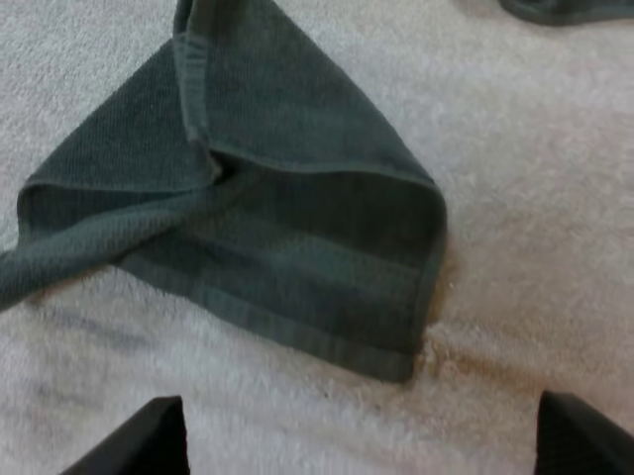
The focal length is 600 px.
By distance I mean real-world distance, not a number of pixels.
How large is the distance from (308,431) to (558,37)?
1.014 feet

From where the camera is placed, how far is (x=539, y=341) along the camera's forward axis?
38.6cm

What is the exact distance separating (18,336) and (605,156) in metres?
0.403

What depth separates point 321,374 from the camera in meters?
0.389

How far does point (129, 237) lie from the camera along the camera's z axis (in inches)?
15.41

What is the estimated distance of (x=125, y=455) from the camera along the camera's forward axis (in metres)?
0.088

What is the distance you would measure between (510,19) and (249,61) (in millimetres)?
179

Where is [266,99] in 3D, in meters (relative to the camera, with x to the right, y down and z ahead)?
(-0.038, -0.098, 0.401)

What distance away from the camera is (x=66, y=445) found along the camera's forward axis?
1.282ft

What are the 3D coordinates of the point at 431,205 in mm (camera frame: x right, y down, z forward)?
(69, -27, 390)

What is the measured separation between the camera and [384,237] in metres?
0.391

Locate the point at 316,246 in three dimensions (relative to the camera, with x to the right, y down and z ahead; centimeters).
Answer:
(-0.5, 0.0, 39.3)

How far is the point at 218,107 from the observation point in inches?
15.72

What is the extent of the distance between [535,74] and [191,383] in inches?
12.01

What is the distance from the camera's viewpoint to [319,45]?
41.4 cm

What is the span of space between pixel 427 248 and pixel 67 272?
23.3cm

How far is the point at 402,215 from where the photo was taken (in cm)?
39.1

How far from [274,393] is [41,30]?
0.973 feet
